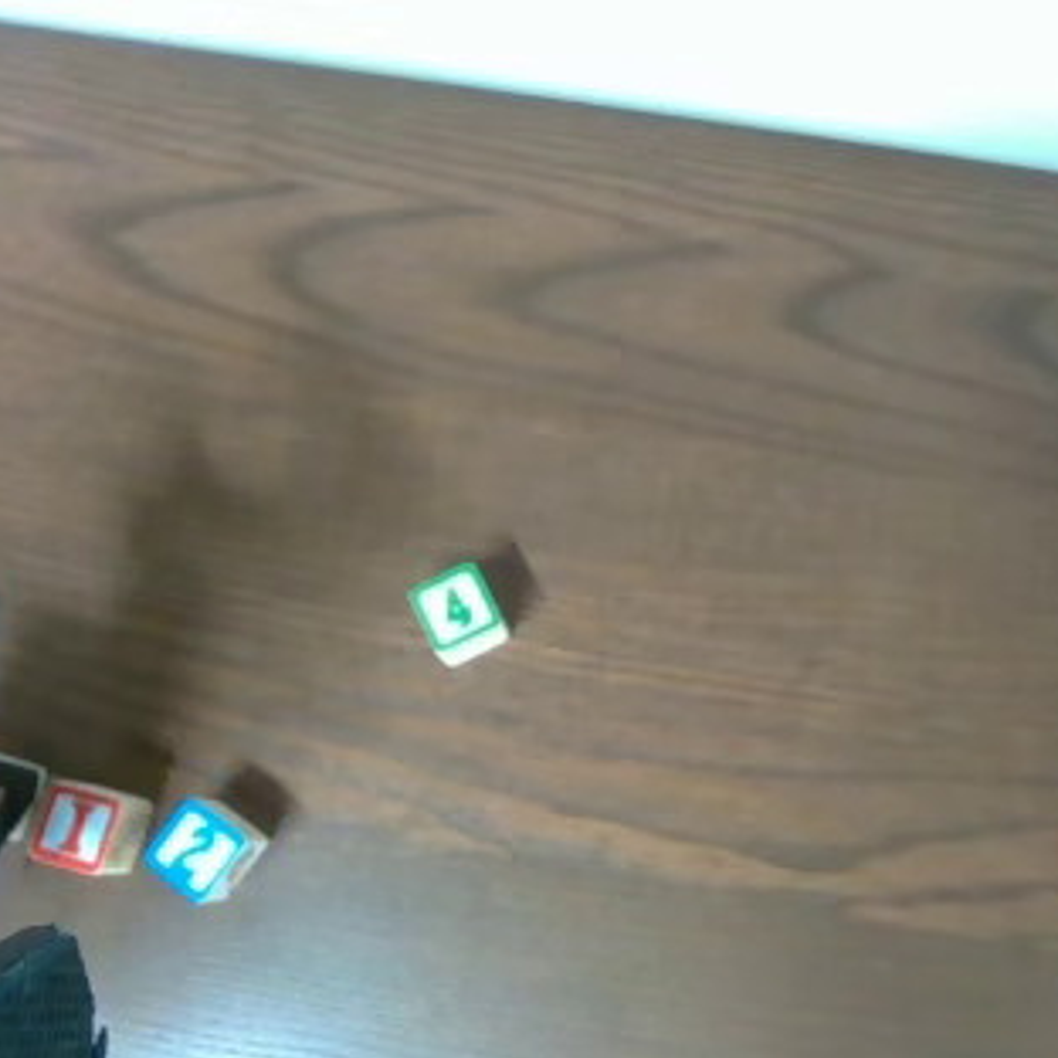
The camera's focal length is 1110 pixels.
If a horizontal line swept up the image from its bottom edge, which would it touch first, the block at (89, 818) or the green-marked cube at (459, 608)?
Answer: The block.
Starting at the middle of the photo, does the path to the block at (89, 818) head towards or away from the left border?
Answer: Towards.
If the left and right halves of the photo were swapped, would the block at (89, 818) end up in the left half?
Answer: No.
